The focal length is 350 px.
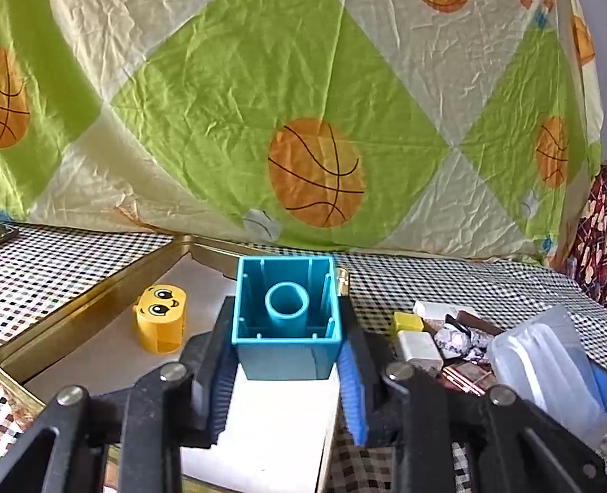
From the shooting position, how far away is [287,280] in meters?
0.117

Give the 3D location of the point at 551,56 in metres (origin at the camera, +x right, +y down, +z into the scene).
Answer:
(0.563, -0.403, 0.533)

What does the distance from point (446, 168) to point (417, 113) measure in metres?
0.111

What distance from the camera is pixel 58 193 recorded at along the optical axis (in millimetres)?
418

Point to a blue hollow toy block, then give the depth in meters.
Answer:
[288,313], 0.111 meters

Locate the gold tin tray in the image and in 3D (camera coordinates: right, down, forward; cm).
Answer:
(31, 341), at (-17.5, 6.7, 16.8)

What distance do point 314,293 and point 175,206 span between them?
0.428 m

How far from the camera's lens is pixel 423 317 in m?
0.356

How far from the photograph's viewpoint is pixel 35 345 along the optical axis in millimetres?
172

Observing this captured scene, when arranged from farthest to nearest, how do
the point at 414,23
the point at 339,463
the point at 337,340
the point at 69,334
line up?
the point at 414,23 > the point at 69,334 > the point at 339,463 > the point at 337,340

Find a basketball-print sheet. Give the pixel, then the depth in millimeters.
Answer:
(240,59), 412 millimeters

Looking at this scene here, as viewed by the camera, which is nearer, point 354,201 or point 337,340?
point 337,340

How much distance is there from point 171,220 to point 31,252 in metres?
0.221

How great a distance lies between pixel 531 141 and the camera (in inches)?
22.86

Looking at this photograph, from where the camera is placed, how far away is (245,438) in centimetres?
19.3

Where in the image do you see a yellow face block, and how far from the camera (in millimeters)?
(161, 313), 252 millimeters

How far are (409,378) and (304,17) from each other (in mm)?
488

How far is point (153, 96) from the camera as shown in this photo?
404mm

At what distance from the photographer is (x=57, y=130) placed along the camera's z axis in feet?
1.271

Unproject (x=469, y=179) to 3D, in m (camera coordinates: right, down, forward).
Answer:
(0.303, -0.115, 0.568)

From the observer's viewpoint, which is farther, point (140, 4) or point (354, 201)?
point (354, 201)
